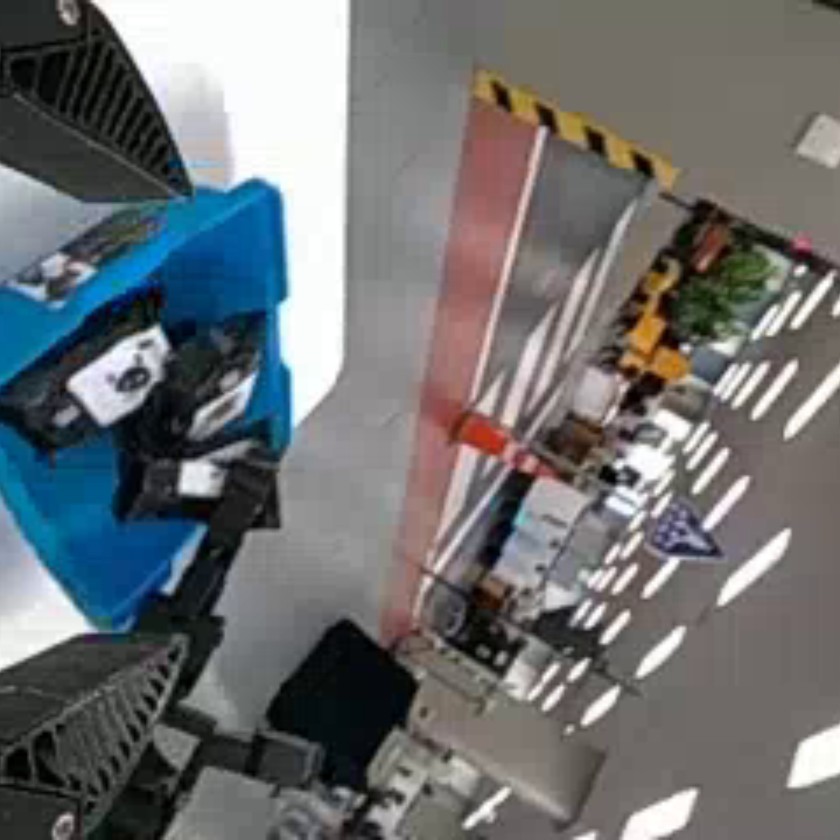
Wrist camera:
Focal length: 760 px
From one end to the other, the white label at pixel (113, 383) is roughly 6.3 cm.
